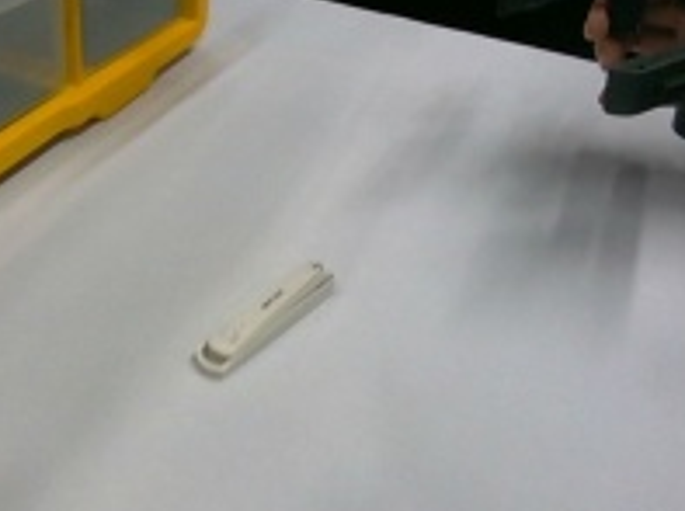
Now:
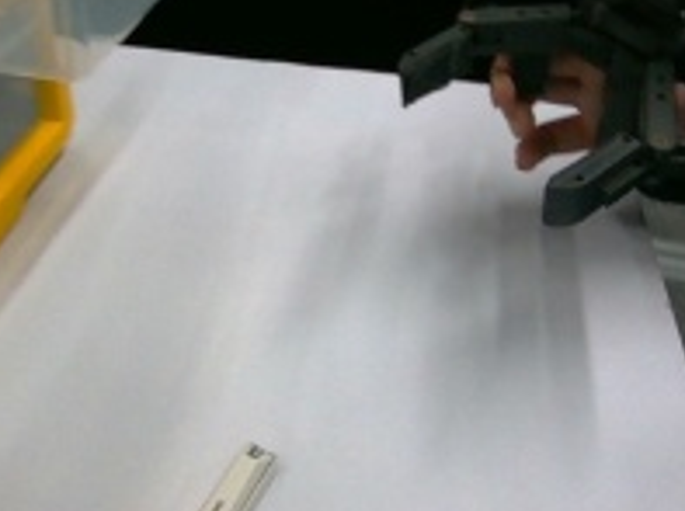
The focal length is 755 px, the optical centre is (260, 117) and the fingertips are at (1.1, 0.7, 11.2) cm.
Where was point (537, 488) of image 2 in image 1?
[560, 350]
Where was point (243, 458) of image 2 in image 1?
[306, 267]
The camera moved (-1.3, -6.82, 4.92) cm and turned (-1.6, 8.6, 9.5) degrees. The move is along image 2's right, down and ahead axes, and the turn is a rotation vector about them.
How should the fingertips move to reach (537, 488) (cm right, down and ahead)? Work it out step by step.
Same point in image 1: (560, 350)
Lens distortion: small
Without the rotation = (560, 350) rotated by (1.6, -8.6, -9.5) degrees = (464, 276)
Shift in y = 276 - 488 = -212 px
Pixels from centre = 276 - 117 = 159 px
Depth = (focal length * move down - pixels from centre * move ahead) / shift = (755 * (-6.82) - 159 * 4.92) / (-212) = (-5149.1 - 782.28) / (-212) = -5931.38 / (-212) = 28.0 cm
Right of the camera = (x - centre x) * depth / focal length = (537 - 260) * 28.0 / 755 = 10.3 cm
Down from the camera = (y - centre y) * depth / focal length = (488 - 117) * 28.0 / 755 = 13.8 cm
From the fingertips = (right, down, depth) - fingertips = (10.3, 13.8, 28.0) - (1.1, 0.7, 11.2) = (9.2, 13.1, 16.8) cm
Between the fingers? no
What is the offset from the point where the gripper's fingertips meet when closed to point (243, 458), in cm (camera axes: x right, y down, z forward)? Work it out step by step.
Same point in image 1: (306, 267)
Lens distortion: small
Without the rotation = (306, 267) rotated by (1.6, -8.6, -9.5) degrees = (215, 245)
Shift in y = 245 - 458 = -213 px
Pixels from centre = 245 - 117 = 128 px
Depth = (focal length * move down - pixels from centre * move ahead) / shift = (755 * (-6.82) - 128 * 4.92) / (-213) = (-5149.1 - 629.76) / (-213) = -5778.86 / (-213) = 27.1 cm
Right of the camera = (x - centre x) * depth / focal length = (243 - 260) * 27.1 / 755 = -0.6 cm
Down from the camera = (y - centre y) * depth / focal length = (458 - 117) * 27.1 / 755 = 12.2 cm
From the fingertips = (right, down, depth) - fingertips = (-0.6, 12.2, 27.1) - (1.1, 0.7, 11.2) = (-1.7, 11.5, 15.9) cm
Between the fingers? no
